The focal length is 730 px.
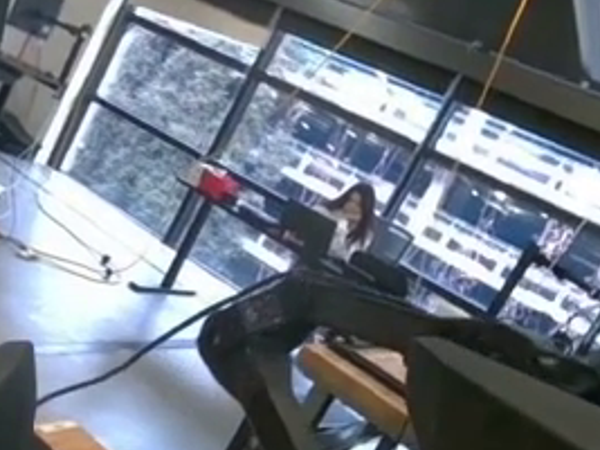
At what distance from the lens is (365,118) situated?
188.27 inches

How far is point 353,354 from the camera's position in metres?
2.060

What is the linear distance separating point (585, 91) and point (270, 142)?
1.861m

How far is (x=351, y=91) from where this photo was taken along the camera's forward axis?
484.3cm

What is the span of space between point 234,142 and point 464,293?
5.896ft

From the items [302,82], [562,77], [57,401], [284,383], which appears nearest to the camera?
[284,383]

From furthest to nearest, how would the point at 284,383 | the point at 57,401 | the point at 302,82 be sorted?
the point at 302,82 → the point at 57,401 → the point at 284,383

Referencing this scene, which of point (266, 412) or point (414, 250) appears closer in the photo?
point (266, 412)

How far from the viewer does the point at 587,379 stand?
51.4 cm

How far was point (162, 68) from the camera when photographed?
5.297 m

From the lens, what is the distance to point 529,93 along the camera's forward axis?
14.860 ft

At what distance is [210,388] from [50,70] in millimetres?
2480

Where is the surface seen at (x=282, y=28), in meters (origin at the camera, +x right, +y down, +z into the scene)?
(-0.141, -1.346, 5.076)

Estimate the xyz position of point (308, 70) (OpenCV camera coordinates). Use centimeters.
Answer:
(4.0, -102.2, 495.7)

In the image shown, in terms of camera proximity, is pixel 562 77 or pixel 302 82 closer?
pixel 562 77

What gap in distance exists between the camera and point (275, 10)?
511.1cm

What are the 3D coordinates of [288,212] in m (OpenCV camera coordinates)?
(-0.086, -0.075, 4.552)

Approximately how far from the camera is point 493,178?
14.731ft

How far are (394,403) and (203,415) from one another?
66.87 inches

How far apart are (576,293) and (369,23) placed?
2.057 meters

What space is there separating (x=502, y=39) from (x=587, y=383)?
437.7 centimetres

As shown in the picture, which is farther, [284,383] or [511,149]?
[511,149]

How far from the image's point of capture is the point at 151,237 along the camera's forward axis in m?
5.061
